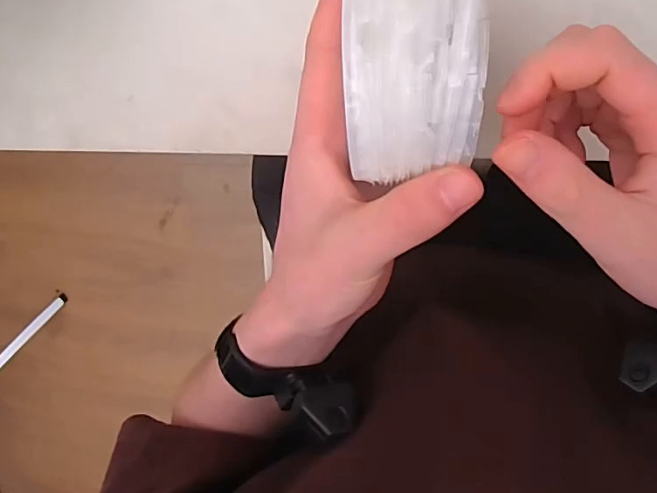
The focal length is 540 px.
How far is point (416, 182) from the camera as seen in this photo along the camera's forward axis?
0.191 meters

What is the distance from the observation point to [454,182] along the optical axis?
0.185m

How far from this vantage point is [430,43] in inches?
6.24

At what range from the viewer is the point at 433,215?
0.626ft

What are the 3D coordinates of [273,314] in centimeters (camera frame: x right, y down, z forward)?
(-2.8, 3.4, 26.6)

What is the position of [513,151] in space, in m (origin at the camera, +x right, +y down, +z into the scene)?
(0.060, -0.031, 0.165)

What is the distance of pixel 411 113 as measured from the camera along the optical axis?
17.0 cm

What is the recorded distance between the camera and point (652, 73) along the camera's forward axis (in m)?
0.152

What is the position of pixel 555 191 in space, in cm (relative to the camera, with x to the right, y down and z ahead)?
(7.6, -1.8, 16.8)

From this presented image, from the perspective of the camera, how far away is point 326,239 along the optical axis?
0.734 ft

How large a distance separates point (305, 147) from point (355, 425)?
0.155m

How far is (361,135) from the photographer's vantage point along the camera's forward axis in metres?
0.176

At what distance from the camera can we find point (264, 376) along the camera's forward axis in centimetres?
31.0
